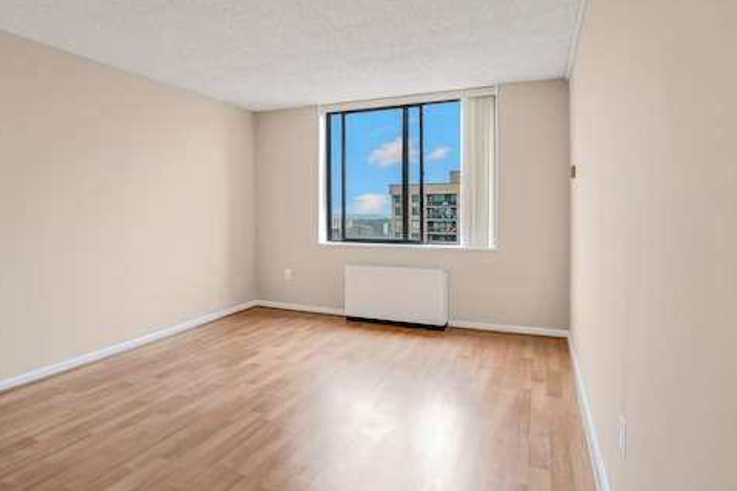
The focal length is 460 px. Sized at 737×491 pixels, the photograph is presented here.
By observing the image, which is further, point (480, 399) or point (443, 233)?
point (443, 233)

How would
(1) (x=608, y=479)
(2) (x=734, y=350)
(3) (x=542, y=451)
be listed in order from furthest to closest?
(3) (x=542, y=451), (1) (x=608, y=479), (2) (x=734, y=350)

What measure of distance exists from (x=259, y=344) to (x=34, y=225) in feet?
7.07

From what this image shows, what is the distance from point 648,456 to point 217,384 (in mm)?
2754

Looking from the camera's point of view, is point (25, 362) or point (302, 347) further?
point (302, 347)

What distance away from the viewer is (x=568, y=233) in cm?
468

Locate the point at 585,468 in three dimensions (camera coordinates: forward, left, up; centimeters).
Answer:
(240, -104, -109)

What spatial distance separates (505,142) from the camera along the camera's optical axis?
4893 millimetres

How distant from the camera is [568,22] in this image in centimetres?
329

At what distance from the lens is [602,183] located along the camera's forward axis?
7.70ft

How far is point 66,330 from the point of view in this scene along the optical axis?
354cm

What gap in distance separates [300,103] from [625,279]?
14.9ft

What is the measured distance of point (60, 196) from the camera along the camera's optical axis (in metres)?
3.44

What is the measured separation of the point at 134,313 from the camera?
417cm

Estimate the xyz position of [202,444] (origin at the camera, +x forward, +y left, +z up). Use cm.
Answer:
(248, 92, -109)

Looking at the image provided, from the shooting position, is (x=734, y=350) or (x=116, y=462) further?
(x=116, y=462)

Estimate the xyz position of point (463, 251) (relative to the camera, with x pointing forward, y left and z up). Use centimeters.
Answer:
(512, -101, -6)

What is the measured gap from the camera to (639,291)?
5.07 ft

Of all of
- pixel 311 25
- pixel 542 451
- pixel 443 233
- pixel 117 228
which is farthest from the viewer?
pixel 443 233

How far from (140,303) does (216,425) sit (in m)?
2.06

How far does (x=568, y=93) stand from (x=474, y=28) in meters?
1.73

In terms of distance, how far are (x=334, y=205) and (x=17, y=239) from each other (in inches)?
138

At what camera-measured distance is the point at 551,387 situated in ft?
11.5
